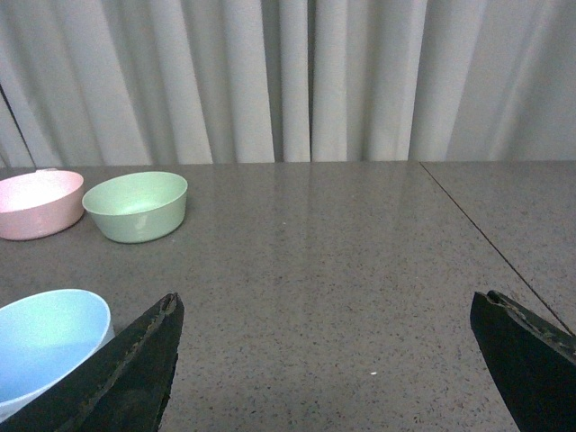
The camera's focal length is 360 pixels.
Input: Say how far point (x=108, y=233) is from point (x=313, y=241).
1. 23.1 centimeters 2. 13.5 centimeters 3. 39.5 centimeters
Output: 1
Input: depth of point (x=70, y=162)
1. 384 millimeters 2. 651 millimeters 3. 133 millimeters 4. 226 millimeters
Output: 2
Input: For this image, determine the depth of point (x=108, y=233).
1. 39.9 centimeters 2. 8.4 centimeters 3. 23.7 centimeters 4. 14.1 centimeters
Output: 1
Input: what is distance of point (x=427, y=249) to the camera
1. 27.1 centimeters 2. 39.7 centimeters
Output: 2
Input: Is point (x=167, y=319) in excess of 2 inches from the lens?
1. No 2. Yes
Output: 2
